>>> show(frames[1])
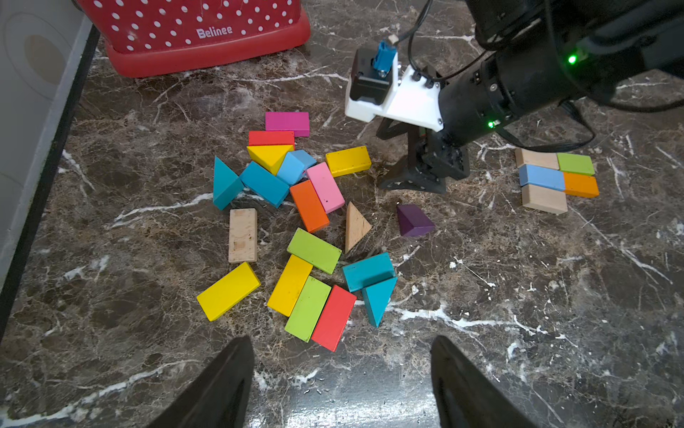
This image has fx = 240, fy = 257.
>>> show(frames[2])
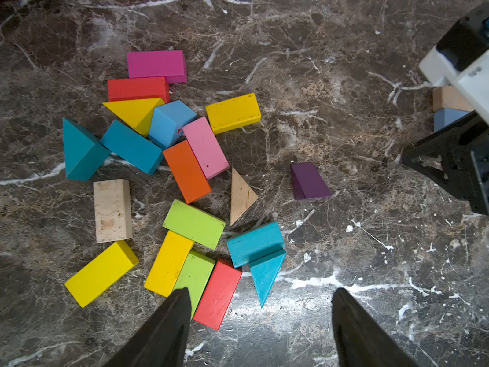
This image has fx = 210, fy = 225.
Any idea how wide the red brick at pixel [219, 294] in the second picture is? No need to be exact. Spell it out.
three centimetres
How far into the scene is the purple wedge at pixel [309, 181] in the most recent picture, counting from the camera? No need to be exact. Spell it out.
twenty-three centimetres
